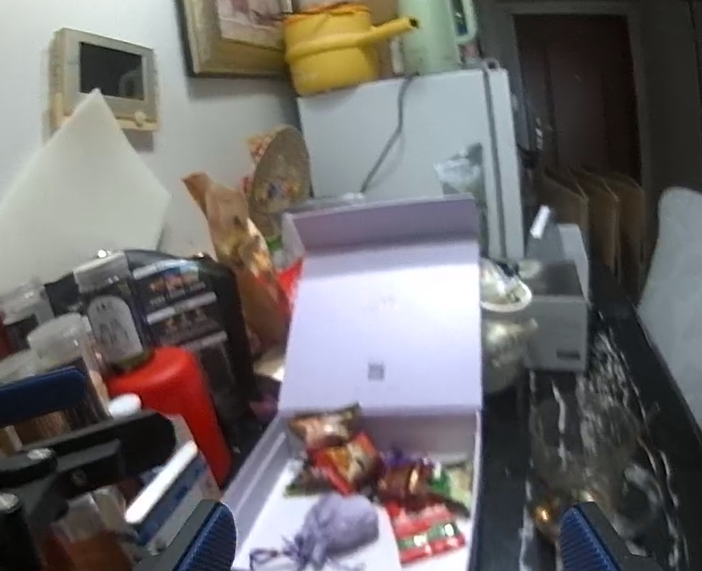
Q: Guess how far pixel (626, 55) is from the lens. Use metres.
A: 3.138 metres
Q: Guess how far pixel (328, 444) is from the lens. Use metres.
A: 0.470 metres
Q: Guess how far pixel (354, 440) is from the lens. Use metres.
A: 0.478 metres
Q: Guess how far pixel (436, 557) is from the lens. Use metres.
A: 0.359 metres
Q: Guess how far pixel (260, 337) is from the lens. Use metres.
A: 0.646 metres
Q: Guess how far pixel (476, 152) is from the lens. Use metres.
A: 0.853 metres
